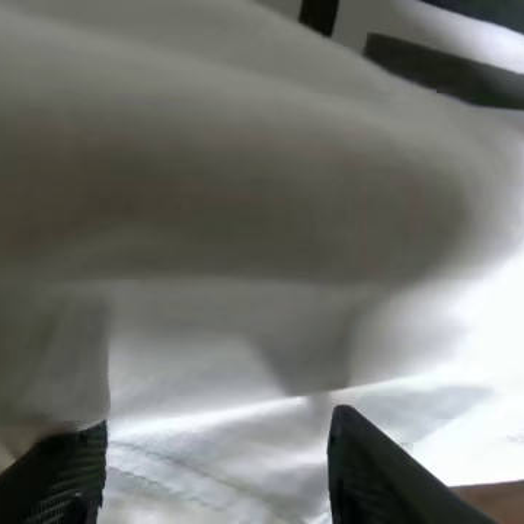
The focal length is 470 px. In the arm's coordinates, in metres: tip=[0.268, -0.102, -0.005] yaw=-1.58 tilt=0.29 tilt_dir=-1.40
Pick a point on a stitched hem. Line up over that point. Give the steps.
Stitched hem: at (204, 473)
Where the gripper would land: (192, 400)
Error right in the picture ≈ 0.003 m
Error up in the picture ≈ -0.022 m
Picture right, in the arm's axes = (cos(yaw), sin(yaw)) = (cos(-1.58), sin(-1.58)) = (-0.009, -1.000)
Picture up, in the arm's axes = (-sin(yaw), cos(yaw)) = (1.000, -0.009)
Move = error right · picture right + error up · picture up = 0.003 · (-0.009, -1.000) + (-0.022) · (1.000, -0.009) = (-0.022, -0.003) m
Goal = tip + move = (0.268, -0.102) + (-0.022, -0.003) = (0.246, -0.105) m
Length of the move = √((-0.022)² + (-0.003)²) = 0.022 m
Lined up before the move (within 0.02 m)? 0.022 ≥ 0.02, so no
